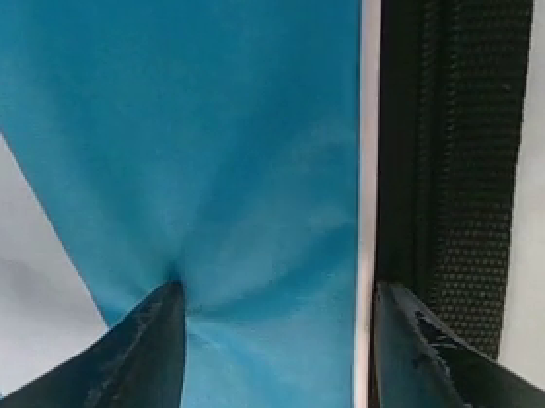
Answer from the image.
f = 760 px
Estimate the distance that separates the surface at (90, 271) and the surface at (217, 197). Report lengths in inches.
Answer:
~1.1 inches
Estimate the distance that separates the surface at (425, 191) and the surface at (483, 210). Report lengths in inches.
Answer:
~0.6 inches
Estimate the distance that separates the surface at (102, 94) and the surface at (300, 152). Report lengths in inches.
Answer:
~1.4 inches
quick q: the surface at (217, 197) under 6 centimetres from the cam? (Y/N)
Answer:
N
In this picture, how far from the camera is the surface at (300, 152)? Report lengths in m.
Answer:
~0.134 metres
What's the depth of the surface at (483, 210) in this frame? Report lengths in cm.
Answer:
~15.0 centimetres
